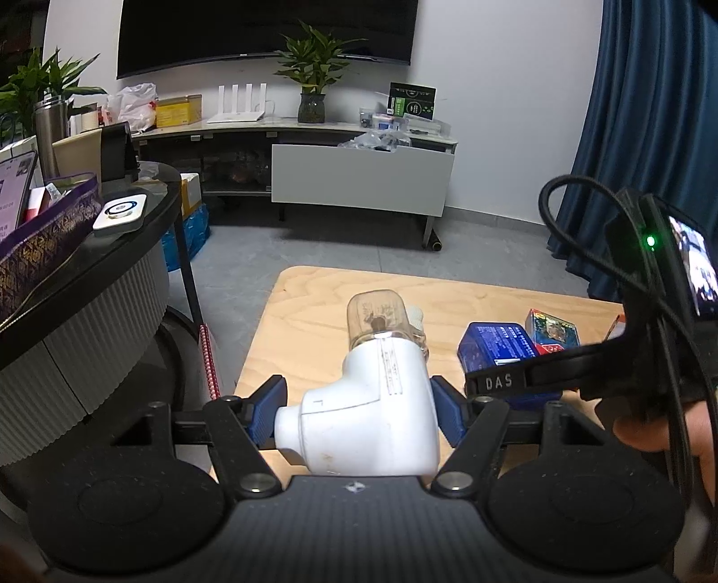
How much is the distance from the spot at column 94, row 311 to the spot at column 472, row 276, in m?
1.124 m
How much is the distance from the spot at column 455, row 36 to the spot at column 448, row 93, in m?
0.278 m
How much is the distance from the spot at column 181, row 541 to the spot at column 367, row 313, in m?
0.122 m
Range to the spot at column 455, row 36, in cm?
102.4 cm
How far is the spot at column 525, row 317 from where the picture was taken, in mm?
338 mm
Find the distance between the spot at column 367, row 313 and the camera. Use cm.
15.1 cm
